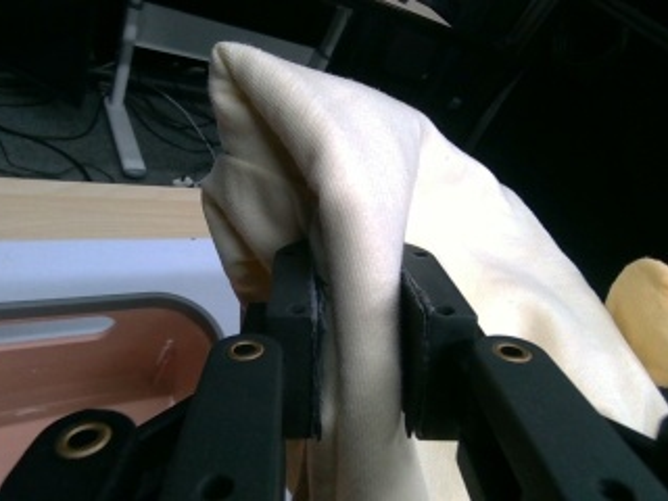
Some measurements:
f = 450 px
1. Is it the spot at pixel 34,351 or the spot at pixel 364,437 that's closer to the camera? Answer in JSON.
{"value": "spot at pixel 364,437"}
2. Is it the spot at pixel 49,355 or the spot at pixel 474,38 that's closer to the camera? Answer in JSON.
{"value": "spot at pixel 49,355"}
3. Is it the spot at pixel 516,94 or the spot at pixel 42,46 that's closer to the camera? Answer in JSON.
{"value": "spot at pixel 42,46"}
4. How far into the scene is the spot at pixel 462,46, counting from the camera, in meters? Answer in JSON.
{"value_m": 1.42}
